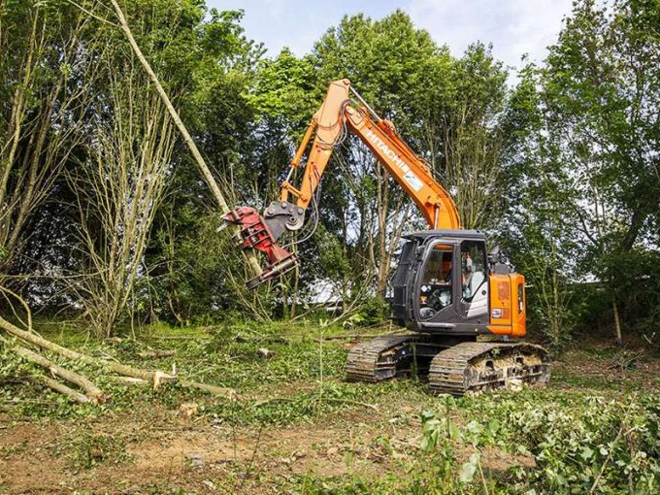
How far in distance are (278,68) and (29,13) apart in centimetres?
748

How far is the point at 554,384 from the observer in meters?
9.76

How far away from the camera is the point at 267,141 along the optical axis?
18.3 m

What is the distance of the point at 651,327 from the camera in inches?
543

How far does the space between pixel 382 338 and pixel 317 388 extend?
6.36 ft

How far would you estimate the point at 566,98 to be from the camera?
15.2 metres

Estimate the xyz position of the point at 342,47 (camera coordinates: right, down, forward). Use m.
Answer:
(0.33, -5.48, 17.81)

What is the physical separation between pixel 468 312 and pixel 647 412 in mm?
4689

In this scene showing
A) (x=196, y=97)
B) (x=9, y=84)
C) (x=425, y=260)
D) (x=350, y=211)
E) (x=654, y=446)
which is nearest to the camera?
(x=654, y=446)

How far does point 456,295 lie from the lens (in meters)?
8.68

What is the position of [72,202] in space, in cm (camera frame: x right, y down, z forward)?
(-626, -110, 1599)

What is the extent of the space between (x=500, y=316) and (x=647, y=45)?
28.7ft

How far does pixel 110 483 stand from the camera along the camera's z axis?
4172 mm

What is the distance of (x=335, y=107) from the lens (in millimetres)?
10110

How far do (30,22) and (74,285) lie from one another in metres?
4.80

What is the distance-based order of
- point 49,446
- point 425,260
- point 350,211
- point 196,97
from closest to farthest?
point 49,446 → point 425,260 → point 196,97 → point 350,211

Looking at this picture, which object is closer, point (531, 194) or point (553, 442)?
point (553, 442)

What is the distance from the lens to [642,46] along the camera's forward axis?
573 inches

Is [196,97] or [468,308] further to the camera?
[196,97]

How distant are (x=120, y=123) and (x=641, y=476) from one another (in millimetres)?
11226

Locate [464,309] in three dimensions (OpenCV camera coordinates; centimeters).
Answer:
(181, 83, 872)

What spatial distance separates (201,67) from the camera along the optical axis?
14039 mm

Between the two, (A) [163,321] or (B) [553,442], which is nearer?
(B) [553,442]
